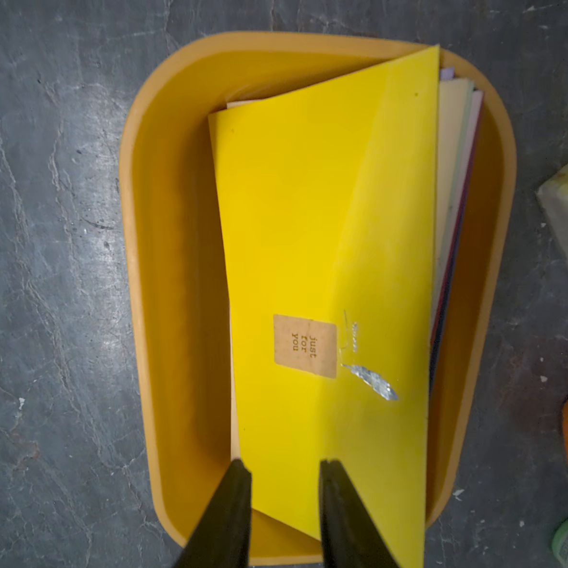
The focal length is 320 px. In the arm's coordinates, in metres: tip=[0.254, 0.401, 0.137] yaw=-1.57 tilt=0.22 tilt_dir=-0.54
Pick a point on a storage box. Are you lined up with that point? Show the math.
Storage box: pixel (231, 67)
Spot straight below the gripper: (276, 346)
Offset right in the image ≈ -0.019 m
Offset up in the image ≈ 0.120 m
Image right, in the arm's axes = (cos(yaw), sin(yaw)) = (cos(-1.57), sin(-1.57)) = (0.001, -1.000)
Image up, in the arm's axes = (-sin(yaw), cos(yaw)) = (1.000, 0.001)
Move = offset right × image right + offset up × image up = -0.019 × (0.001, -1.000) + 0.120 × (1.000, 0.001) = (0.120, 0.019) m
New position = tip + move = (0.254, 0.401) + (0.120, 0.019) = (0.374, 0.420) m
Distance to move = √(0.120² + 0.019²) = 0.121 m
Lined up (within 0.02 m)? 0.121 ≥ 0.02, so no
